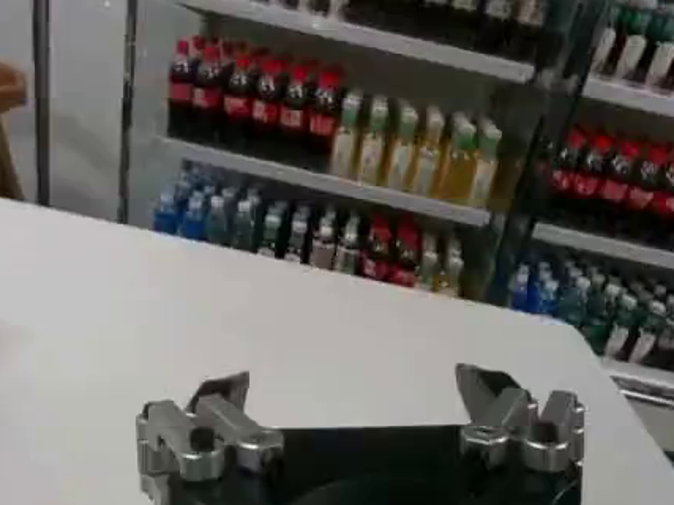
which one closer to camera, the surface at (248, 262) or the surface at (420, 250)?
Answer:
The surface at (248, 262) is nearer.
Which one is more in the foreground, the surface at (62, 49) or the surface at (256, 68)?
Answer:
Going with the surface at (256, 68).
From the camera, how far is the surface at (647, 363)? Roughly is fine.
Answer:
1.4 m or so.
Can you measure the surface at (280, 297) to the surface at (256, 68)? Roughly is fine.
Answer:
My estimate is 0.9 m.
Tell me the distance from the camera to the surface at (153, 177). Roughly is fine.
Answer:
Close to 2.0 m.
